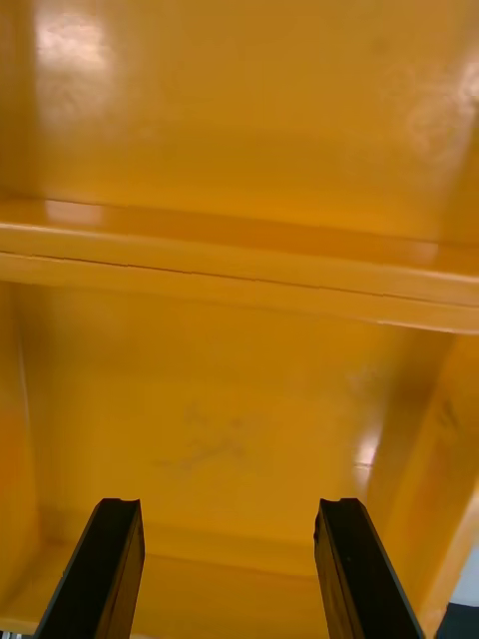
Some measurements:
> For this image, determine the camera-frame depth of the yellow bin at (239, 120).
22.4 centimetres
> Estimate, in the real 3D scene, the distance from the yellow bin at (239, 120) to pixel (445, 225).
13.9 centimetres
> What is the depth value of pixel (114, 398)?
29.8 centimetres
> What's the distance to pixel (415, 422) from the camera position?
29.2 centimetres
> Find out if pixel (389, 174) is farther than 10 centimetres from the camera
yep
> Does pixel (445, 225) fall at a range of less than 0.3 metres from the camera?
yep
